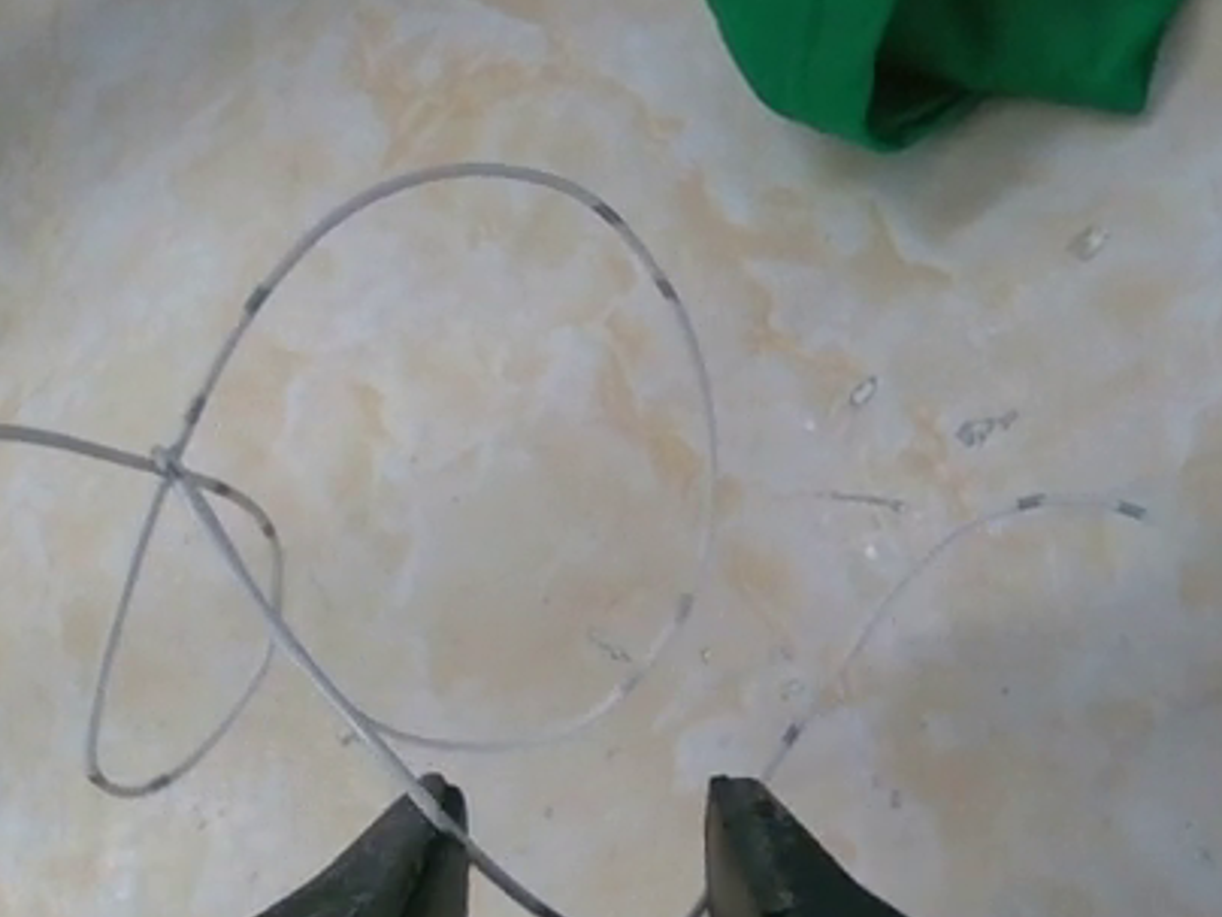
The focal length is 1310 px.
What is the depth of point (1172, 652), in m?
0.207
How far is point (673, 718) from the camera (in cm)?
24.8
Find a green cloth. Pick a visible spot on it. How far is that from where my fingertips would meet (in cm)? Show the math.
Where the fingertips would meet: at (592, 807), depth ≈ 14.9 cm
Green cloth: at (905, 4), depth ≈ 24.0 cm
Forward = object depth − fingertip depth = 24.0 − 14.9 = 9.1 cm
Right of the fingertips ≈ 5.5 cm
Down from the fingertips ≈ -13.5 cm
Total distance = √(forward² + right² + down²) = √(9.1² + 5.5² + (-13.5)²) = 17.2 cm
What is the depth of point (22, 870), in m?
0.327
